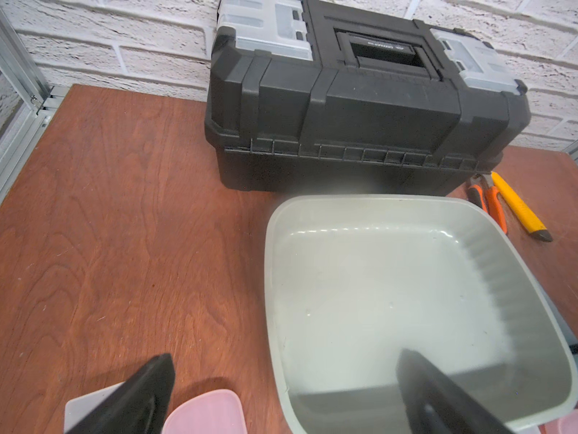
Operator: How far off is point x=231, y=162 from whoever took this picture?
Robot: About 318 millimetres
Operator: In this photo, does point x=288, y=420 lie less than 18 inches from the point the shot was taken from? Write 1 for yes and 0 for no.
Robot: 1
